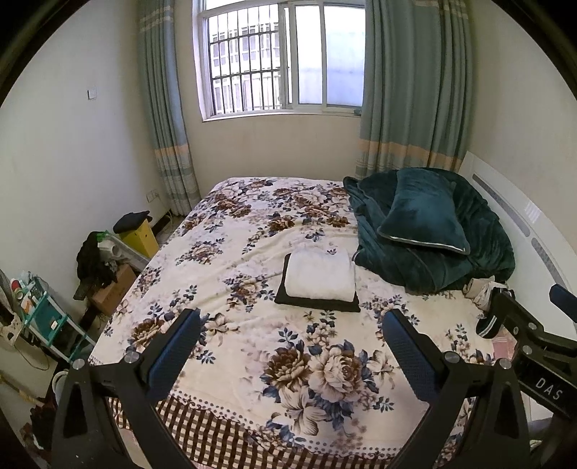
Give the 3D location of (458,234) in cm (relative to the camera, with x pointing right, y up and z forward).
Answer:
(68.4, 4.6, 70.0)

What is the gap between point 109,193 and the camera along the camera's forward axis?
1403mm

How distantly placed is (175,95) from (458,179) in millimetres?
2225

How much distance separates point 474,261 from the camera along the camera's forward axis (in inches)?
27.51

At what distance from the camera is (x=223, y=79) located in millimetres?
1511

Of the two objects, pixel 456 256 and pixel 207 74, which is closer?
pixel 456 256

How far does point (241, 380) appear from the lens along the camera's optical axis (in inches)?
21.77

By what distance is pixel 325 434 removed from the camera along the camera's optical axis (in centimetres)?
43.7

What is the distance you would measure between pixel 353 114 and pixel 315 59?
57.3 centimetres

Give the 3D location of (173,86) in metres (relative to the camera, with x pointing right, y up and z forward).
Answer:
(-0.983, 1.349, 1.306)

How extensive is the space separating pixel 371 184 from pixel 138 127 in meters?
2.053

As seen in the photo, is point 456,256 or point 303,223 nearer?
point 456,256

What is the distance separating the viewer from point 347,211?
1216mm

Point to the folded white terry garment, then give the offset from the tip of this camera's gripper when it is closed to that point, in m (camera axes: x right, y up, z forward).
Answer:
(319, 274), offset (0.110, -0.067, 0.661)

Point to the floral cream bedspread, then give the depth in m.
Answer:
(252, 252), 0.982 m

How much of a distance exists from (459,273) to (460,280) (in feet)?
0.228

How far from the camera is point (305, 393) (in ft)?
1.767

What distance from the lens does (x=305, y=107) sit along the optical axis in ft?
4.925

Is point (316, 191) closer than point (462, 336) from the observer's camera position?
No

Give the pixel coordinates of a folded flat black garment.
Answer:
[317, 305]
